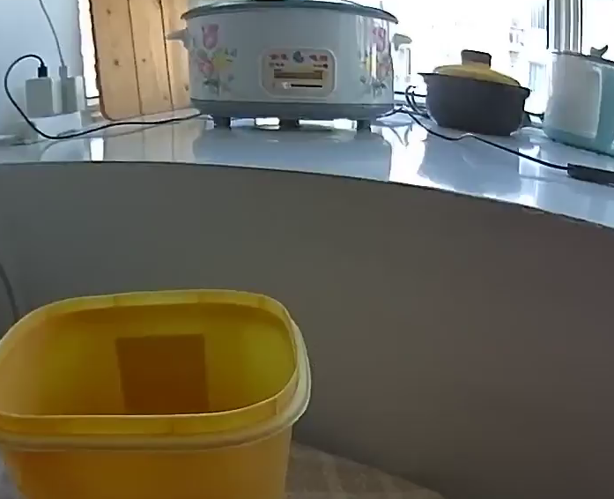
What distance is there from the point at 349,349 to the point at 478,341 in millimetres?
95

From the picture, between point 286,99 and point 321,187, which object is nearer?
point 321,187

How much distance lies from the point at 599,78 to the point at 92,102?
29.76 inches

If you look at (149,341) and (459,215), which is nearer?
(149,341)

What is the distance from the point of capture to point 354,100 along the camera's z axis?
0.596 meters

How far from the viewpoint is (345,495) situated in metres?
0.331

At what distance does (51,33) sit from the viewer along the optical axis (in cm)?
66.8

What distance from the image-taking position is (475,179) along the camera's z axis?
38.8cm

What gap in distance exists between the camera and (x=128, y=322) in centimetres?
27.4

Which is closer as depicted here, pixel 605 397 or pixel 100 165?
pixel 605 397

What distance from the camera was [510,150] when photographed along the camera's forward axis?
0.583m

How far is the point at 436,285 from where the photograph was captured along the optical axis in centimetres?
35.4

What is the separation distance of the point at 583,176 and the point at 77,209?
459mm

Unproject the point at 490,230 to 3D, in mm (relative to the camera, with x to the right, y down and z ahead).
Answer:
(116, -16, 333)

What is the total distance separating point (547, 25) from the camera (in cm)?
93.4

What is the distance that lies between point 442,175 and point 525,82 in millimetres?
754

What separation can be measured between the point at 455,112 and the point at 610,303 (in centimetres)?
49.6

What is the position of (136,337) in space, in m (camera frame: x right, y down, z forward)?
(-0.091, 0.046, 0.278)

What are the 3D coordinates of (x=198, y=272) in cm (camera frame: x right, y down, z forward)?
(-8.4, 1.8, 41.8)

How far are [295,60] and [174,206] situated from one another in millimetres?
245

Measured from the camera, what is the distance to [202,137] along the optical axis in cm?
55.0

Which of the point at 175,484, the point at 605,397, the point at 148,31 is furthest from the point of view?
the point at 148,31

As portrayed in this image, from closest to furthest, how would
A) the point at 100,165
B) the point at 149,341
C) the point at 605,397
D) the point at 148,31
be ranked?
the point at 149,341 → the point at 605,397 → the point at 100,165 → the point at 148,31
